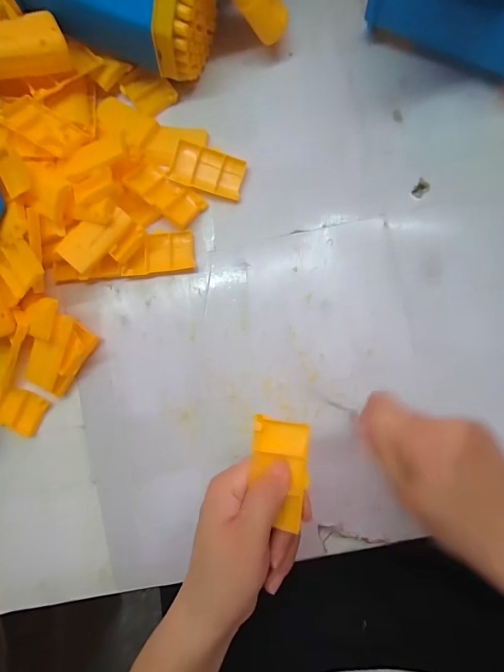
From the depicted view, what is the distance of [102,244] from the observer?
0.973 feet

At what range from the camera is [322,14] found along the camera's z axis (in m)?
0.317

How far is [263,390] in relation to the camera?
0.307 metres

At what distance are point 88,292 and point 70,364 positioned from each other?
6.8 cm

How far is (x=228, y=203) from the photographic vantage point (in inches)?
12.41

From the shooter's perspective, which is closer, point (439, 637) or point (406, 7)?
point (406, 7)

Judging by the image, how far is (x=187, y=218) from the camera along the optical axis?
30.5 centimetres

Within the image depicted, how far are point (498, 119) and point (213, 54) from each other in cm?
25.5

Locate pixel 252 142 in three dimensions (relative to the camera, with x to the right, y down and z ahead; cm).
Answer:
(0.0, -17.6, 32.4)

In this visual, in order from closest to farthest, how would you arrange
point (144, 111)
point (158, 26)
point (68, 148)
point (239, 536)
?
1. point (239, 536)
2. point (158, 26)
3. point (68, 148)
4. point (144, 111)

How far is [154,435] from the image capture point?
316mm

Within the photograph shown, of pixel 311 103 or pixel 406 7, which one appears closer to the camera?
pixel 406 7

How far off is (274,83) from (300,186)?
0.102 metres

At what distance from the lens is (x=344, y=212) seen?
0.305 metres

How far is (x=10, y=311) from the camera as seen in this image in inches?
11.90

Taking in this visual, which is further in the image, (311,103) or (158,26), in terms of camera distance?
(311,103)

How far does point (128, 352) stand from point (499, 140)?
0.364m

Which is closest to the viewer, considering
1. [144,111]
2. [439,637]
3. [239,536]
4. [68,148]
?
[239,536]

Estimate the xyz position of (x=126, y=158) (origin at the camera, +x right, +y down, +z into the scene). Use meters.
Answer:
(-0.107, -0.150, 0.300)

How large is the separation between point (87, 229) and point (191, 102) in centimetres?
15.2

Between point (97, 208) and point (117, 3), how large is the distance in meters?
0.152

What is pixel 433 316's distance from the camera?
11.56 inches

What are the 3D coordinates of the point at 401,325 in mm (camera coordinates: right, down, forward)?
(125, -9, 295)
